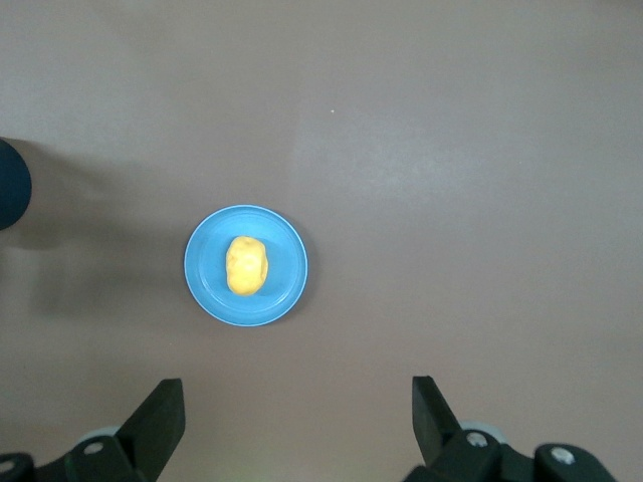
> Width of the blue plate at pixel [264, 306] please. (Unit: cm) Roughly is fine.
About 20 cm.
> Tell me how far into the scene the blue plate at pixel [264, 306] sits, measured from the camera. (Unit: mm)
About 645 mm.
